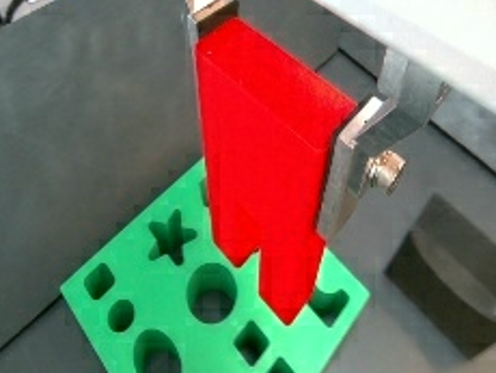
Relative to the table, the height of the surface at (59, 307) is 0.00 m.
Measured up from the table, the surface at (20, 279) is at 0.04 m.
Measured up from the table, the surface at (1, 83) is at 0.15 m.
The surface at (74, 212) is 0.05 m above the table.
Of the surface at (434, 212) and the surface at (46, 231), the surface at (46, 231) is higher.
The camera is 0.38 m above the table.
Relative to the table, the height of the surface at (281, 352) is 0.05 m.
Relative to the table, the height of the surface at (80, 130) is 0.09 m.
